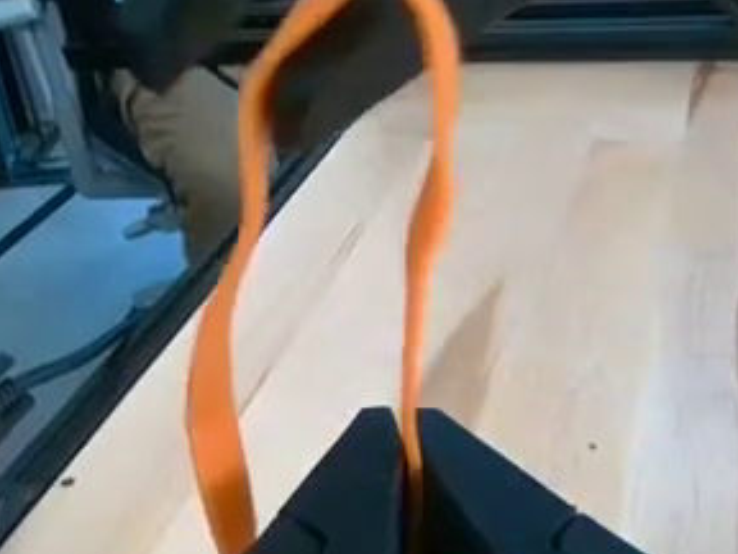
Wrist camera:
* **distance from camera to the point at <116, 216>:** 228.4 centimeters.
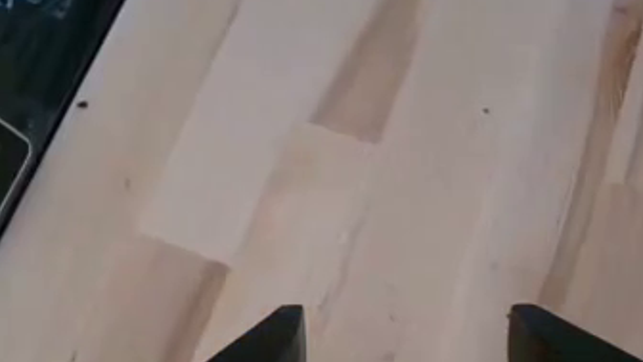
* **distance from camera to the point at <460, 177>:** 26.1 centimeters.
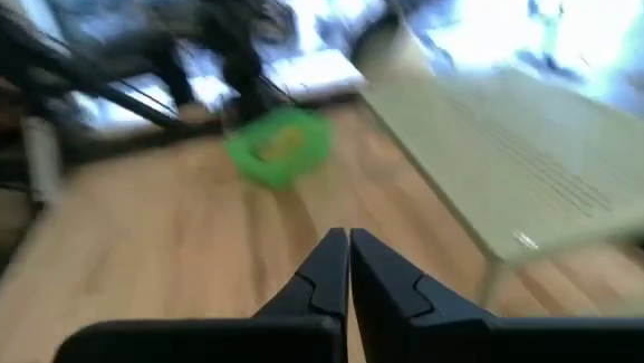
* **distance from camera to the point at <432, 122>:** 39.7 centimeters.
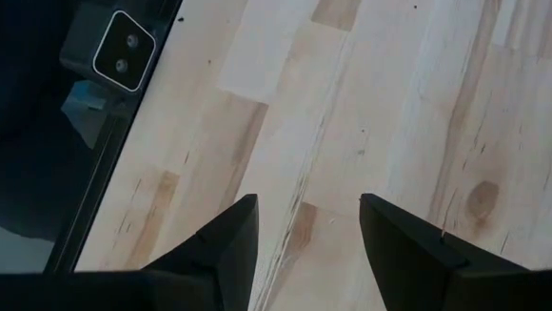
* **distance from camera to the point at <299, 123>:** 21.8 centimeters.
